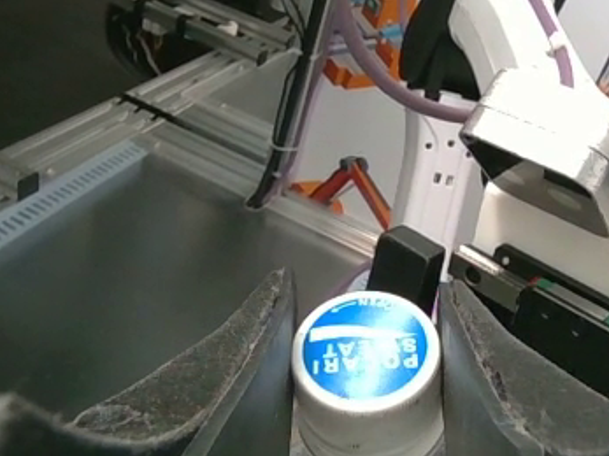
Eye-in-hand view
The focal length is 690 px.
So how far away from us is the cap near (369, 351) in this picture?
Approx. 127 mm
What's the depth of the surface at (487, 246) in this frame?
Approx. 220 mm
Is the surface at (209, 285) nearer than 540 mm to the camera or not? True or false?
False
